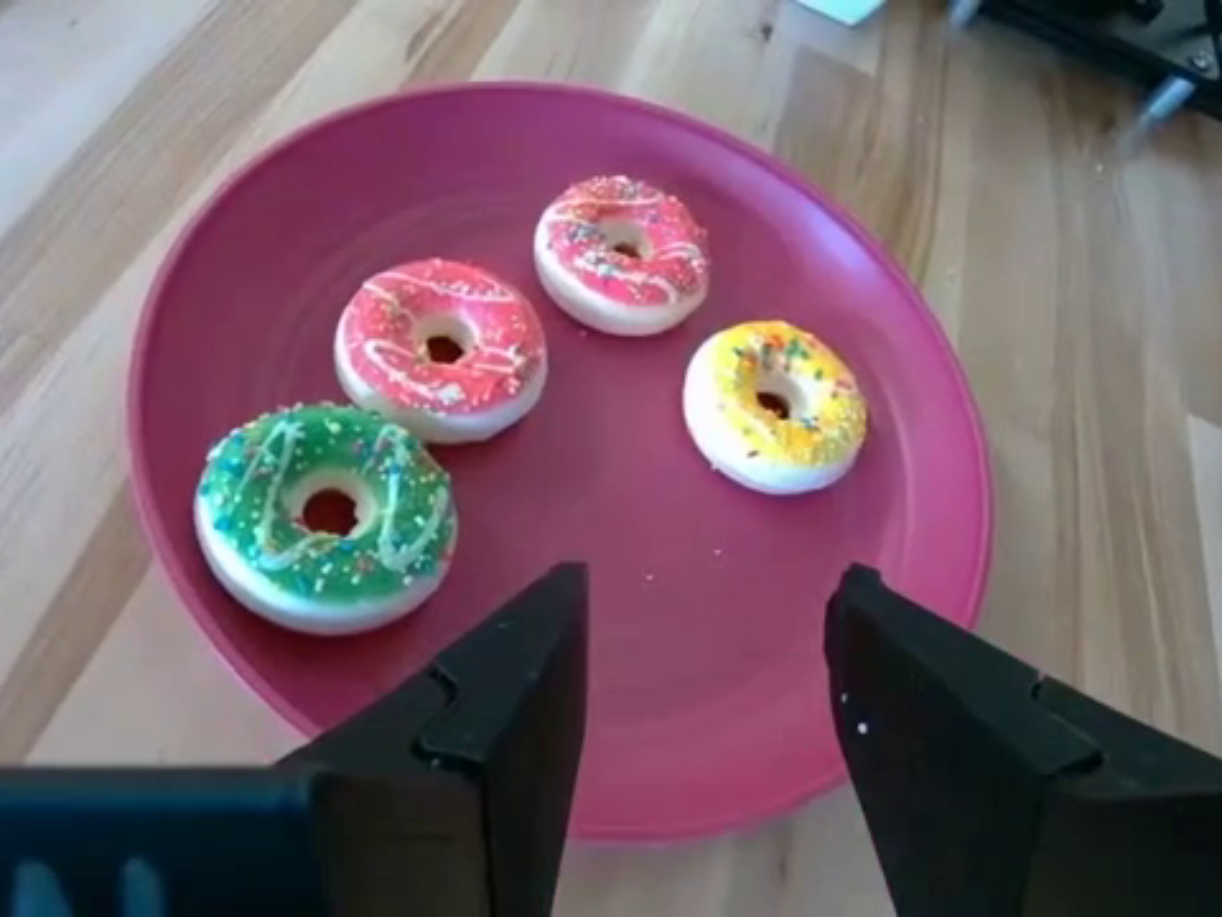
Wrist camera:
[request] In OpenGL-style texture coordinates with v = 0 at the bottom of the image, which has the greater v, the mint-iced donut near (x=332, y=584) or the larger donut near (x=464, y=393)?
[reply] The larger donut.
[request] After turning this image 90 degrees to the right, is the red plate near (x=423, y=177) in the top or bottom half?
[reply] Top.
